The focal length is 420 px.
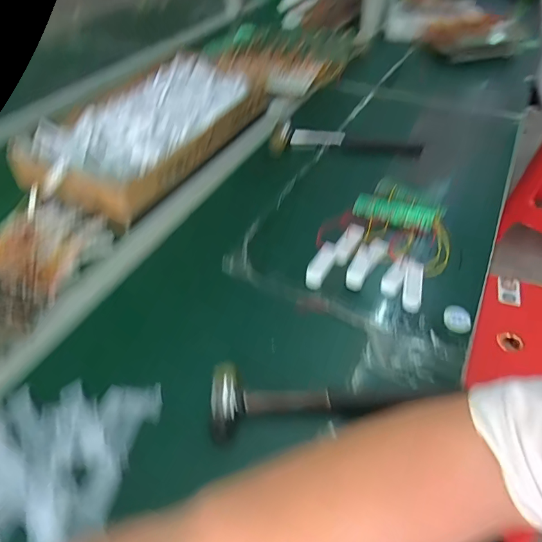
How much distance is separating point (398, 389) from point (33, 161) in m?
0.596

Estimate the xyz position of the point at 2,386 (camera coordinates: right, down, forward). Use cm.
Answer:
(-25.8, 11.1, 40.5)

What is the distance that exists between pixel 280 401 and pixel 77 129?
54.9 centimetres

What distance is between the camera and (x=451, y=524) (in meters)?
0.288

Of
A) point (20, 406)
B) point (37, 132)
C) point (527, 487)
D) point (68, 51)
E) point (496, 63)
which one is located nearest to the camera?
point (527, 487)

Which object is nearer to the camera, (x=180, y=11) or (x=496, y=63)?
(x=496, y=63)

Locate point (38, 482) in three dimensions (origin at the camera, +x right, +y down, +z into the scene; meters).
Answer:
(-0.190, 0.173, 0.345)

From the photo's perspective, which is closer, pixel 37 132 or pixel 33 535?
pixel 33 535

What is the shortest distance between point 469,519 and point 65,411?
341mm

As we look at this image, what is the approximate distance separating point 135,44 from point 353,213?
0.819m

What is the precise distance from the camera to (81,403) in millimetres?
389

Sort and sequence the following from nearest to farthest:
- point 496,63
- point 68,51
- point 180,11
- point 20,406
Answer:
point 20,406, point 496,63, point 68,51, point 180,11

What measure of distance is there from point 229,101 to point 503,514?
2.252ft

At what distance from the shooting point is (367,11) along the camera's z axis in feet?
3.570

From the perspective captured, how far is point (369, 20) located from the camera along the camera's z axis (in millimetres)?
1090

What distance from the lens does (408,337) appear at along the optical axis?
0.444 metres

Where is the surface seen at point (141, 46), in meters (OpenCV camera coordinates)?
(-0.331, -0.575, 1.073)

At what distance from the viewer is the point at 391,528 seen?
286 mm

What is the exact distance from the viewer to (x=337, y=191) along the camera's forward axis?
30.23 inches

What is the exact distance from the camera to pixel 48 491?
340 millimetres

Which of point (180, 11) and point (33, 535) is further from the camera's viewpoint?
point (180, 11)

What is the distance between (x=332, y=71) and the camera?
885 millimetres
